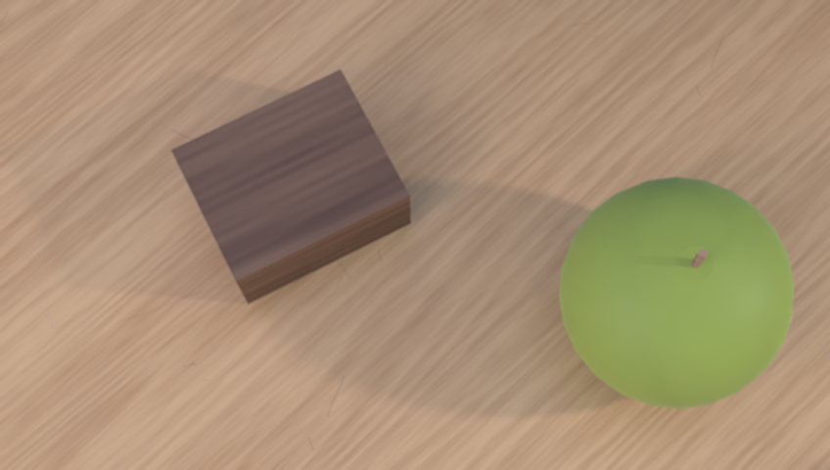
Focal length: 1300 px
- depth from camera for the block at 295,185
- 15.6 in.
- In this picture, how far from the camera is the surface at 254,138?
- 15.8 in.
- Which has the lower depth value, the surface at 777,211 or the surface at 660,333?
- The surface at 660,333.
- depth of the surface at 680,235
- 14.0 in.
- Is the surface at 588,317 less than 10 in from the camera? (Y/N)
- N.
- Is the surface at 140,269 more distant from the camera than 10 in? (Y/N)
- Y.
